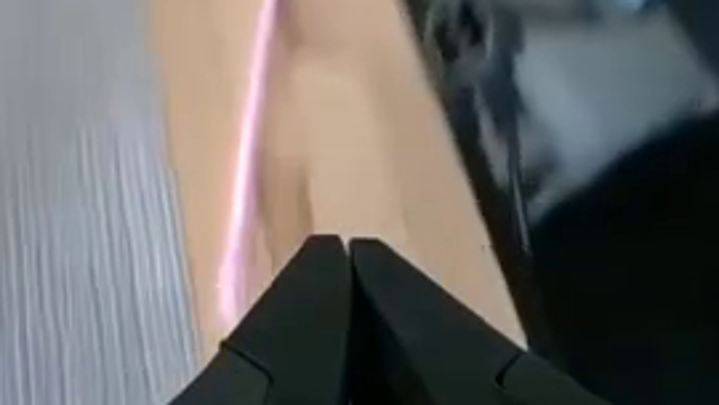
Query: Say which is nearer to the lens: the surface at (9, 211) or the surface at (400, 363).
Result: The surface at (400, 363).
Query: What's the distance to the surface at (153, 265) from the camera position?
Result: 35.6 centimetres.
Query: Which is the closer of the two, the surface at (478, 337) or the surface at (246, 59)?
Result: The surface at (478, 337).
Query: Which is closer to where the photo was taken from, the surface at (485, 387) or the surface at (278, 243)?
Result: The surface at (485, 387).
